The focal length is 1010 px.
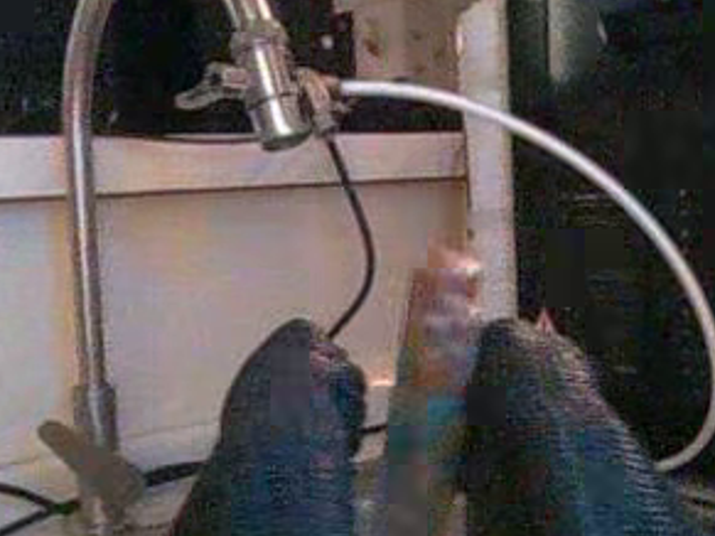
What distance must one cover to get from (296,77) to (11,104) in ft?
1.025

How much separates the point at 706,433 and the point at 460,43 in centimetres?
32.7

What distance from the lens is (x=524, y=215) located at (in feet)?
2.395

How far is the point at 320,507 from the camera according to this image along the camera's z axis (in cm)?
7.0

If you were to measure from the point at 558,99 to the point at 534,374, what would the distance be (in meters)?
0.620

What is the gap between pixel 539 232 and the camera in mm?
718

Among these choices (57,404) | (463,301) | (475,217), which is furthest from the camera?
(475,217)

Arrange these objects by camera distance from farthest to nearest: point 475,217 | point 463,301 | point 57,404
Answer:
point 475,217 → point 57,404 → point 463,301

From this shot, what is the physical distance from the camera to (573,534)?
0.222 ft

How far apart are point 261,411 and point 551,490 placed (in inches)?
0.96

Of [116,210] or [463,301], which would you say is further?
[116,210]

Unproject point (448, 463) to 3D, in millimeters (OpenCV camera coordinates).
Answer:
(9, 19, 96)

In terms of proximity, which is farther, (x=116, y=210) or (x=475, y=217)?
(x=475, y=217)

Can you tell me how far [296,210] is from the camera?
2.450 feet

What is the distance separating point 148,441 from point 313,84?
32.7cm

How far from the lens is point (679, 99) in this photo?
615 millimetres

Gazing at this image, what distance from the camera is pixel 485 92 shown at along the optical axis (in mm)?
722

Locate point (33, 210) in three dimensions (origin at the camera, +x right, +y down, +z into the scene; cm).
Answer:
(-19.6, -3.4, 59.6)

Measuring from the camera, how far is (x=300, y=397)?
8.5 cm

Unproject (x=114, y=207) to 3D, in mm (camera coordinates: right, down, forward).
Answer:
(-158, -38, 643)

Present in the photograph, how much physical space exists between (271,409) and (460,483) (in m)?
0.023

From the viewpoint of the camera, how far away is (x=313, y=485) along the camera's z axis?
7.1 centimetres
